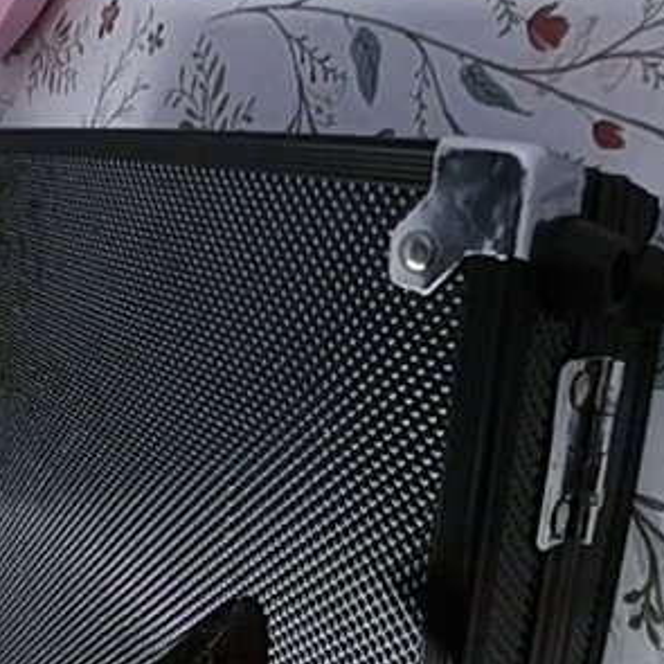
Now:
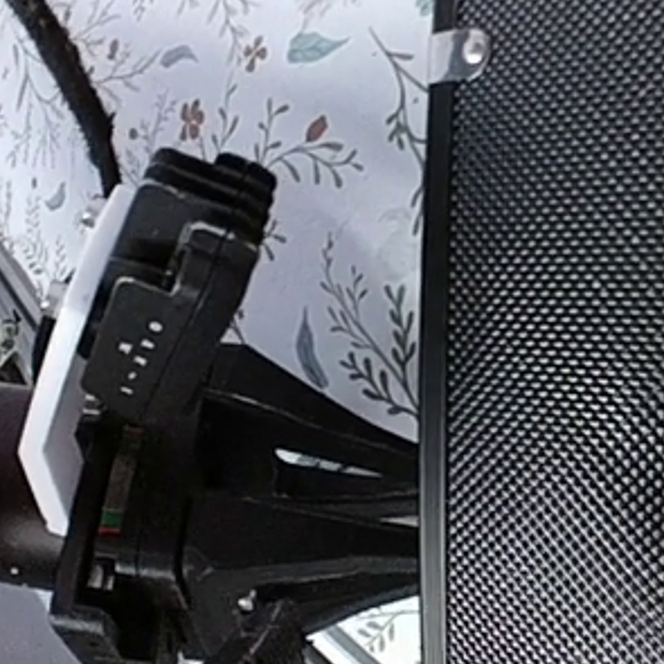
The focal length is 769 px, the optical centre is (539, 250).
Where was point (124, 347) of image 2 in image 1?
out of view
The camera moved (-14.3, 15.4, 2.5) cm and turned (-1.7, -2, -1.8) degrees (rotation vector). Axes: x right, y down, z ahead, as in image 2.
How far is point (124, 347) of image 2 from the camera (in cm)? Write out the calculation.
Same point in image 1: out of view, so can't triangulate
Depth ≈ 12.2 cm
